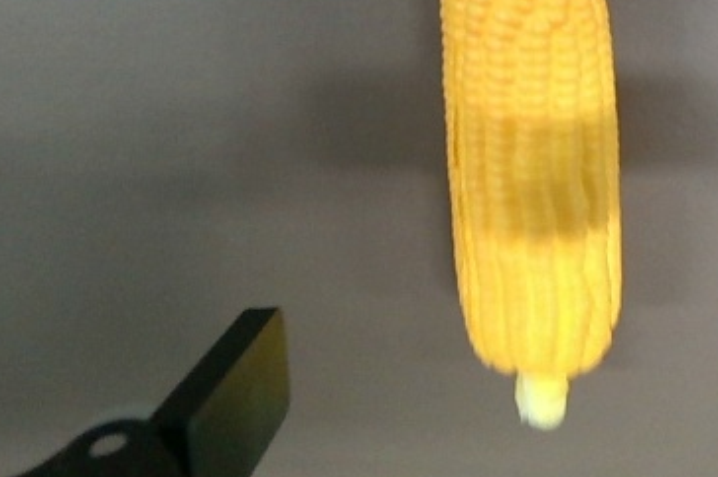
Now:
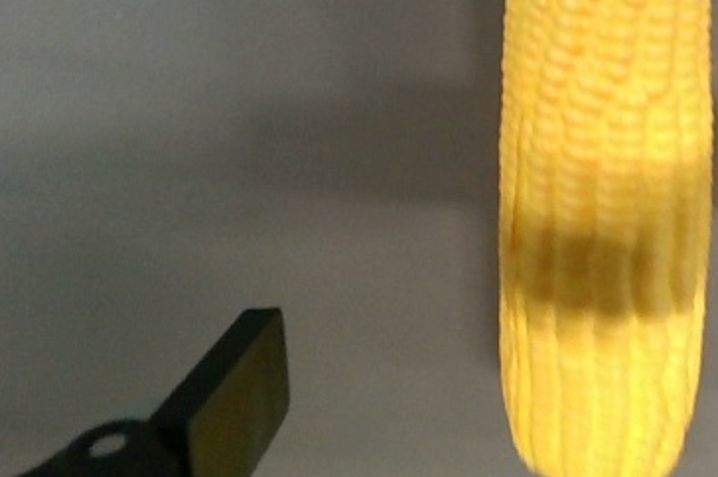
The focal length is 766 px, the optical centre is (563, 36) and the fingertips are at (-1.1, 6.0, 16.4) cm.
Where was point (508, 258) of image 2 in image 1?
[454, 173]
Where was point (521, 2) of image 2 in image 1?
out of view
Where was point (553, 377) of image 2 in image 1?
[495, 272]
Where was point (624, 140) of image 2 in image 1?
[534, 61]
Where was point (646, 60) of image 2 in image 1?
out of view
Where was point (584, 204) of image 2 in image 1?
[507, 115]
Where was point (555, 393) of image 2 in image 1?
[498, 286]
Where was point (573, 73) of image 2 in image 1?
[490, 9]
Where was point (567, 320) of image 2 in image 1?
[501, 218]
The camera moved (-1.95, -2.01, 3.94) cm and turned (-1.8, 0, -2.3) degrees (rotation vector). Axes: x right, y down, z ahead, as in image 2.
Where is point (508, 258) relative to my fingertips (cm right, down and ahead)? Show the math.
Match in image 1: (454, 173)
Lens distortion: small
Corrected for the turn = (454, 173) rotated by (1.8, 0, 2.3) degrees = (450, 144)
Parallax in y = 144 - 258 = -114 px
Pixels from centre = 144 - 36 = 108 px
Depth = (focal length × move down - pixels from centre × move ahead) / parallax = (766 × (-2.01) - 108 × 3.94) / (-114) = (-1539.66 - 425.52) / (-114) = -1965.18 / (-114) = 17.2 cm
Right of the camera = (x - centre x) × depth / focal length = (508 - 563) × 17.2 / 766 = -1.2 cm
Down from the camera = (y - centre y) × depth / focal length = (258 - 36) × 17.2 / 766 = 5.0 cm
Offset = (right, down, depth) - fingertips = (-1.2, 5.0, 17.2) - (-1.1, 6.0, 16.4) = (-0.1, -1.0, 0.8) cm
Would the fingertips close on that exact spot? maybe
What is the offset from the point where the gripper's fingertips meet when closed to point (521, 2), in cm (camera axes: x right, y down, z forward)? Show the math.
Match in image 1: out of view, so can't triangulate
Depth ≈ 15.2 cm
Right of the camera = (x - centre x) × depth / focal length = (521 - 563) × 15.2 / 766 = -0.8 cm
Down from the camera = (y - centre y) × depth / focal length = (2 - 36) × 15.2 / 766 = -0.7 cm
Offset = (right, down, depth) - fingertips = (-0.8, -0.7, 15.2) - (-1.1, 6.0, 16.4) = (0.3, -6.7, -1.2) cm
Would the fingertips close on that exact spot? no
